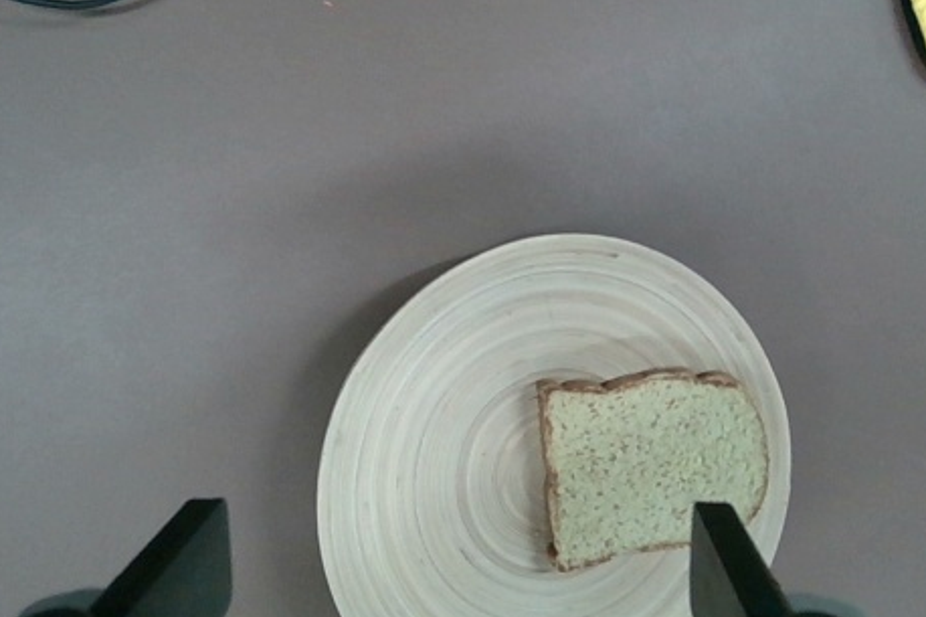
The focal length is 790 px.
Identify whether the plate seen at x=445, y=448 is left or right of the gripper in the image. left
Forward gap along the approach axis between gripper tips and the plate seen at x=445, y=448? 11.7 in
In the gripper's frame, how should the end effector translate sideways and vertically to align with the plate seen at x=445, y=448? left 1.1 in, down 3.2 in
